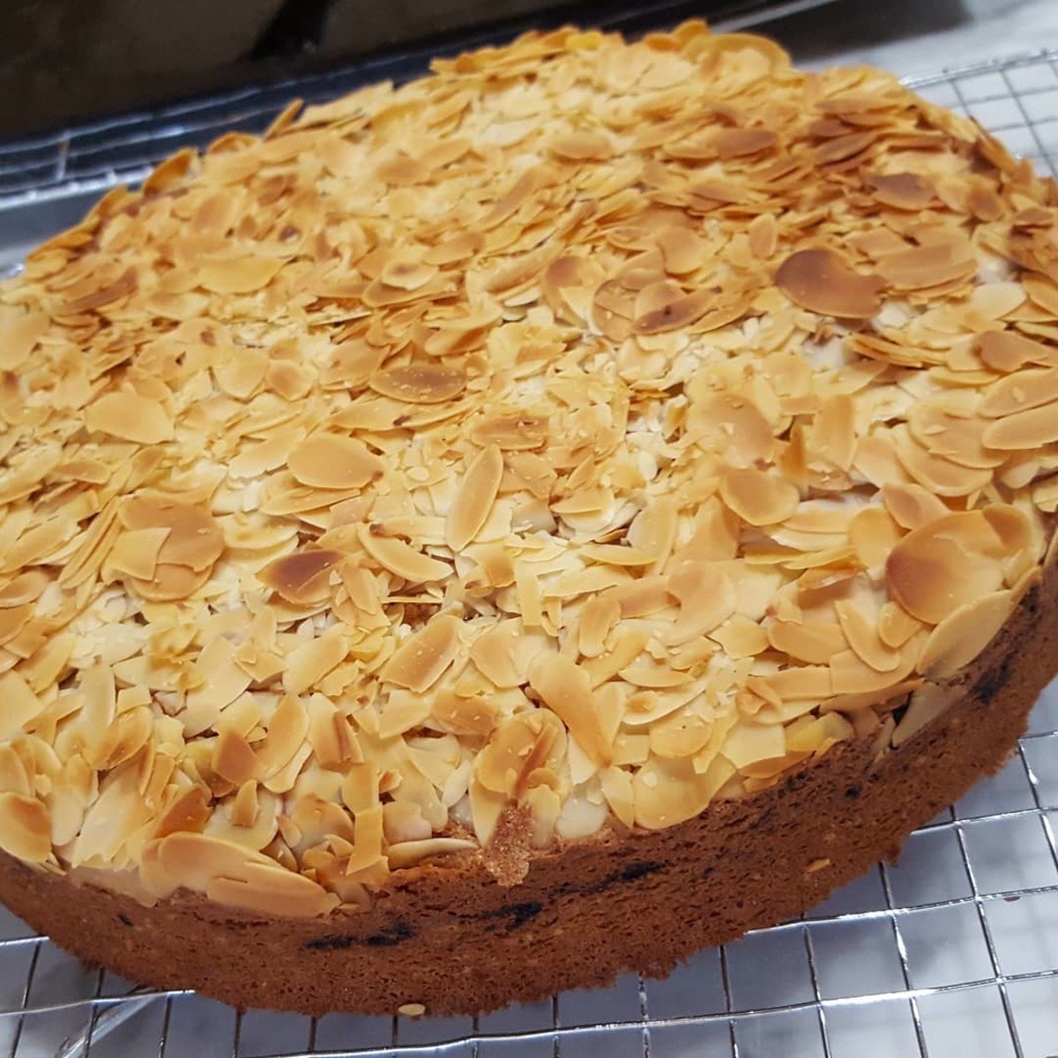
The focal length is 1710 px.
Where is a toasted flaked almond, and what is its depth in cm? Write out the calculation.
Pixel: (942, 567)
Endpoints: (895, 599), (986, 525)
Span in the image = √((986 − 895)² + (599 − 525)²) = 117 px
Actual span ≈ 2.0 cm
Depth = focal length × actual span / span in the image = 1710 × 2.0 / 117 = 29.2 cm
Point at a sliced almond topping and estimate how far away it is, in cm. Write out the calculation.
Pixel: (829, 286)
Endpoints: (778, 268), (880, 302)
Span in the image = √((880 − 778)² + (302 − 268)²) = 108 px
Actual span ≈ 2.1 cm
Depth = focal length × actual span / span in the image = 1710 × 2.1 / 108 = 33.2 cm
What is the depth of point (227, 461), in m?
0.34
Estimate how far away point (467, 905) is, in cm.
29.4
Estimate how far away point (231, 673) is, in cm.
30.2
